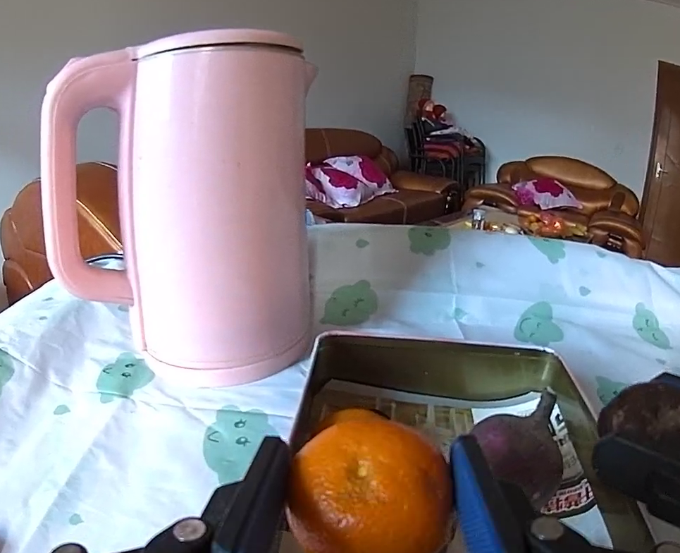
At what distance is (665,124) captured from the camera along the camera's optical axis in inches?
122.00

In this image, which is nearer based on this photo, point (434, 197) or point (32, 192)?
point (32, 192)

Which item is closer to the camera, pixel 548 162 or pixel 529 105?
pixel 548 162

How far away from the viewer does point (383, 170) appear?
3625 mm

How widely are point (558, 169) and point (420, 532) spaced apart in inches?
160.06

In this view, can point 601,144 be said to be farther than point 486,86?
No

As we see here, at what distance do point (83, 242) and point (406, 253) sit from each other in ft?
3.391

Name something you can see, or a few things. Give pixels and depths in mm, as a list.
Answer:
- tall pink kettle (220, 201): 251 mm
- purple fruit (514, 451): 162 mm
- open metal tin (438, 349): 252 mm

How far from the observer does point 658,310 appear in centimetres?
38.4

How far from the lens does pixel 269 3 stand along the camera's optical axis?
2708 mm

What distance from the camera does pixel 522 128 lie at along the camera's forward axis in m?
3.943

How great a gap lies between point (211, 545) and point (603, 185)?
4.062 meters

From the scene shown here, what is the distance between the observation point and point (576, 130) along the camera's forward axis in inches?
143.18

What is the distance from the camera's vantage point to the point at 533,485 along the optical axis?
15.6cm

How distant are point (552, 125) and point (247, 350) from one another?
4.394m

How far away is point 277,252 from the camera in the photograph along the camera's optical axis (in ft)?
0.933

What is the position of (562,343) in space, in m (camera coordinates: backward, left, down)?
(-0.344, -0.198, 0.056)

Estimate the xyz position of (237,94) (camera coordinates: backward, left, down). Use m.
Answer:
(-0.233, 0.060, -0.108)
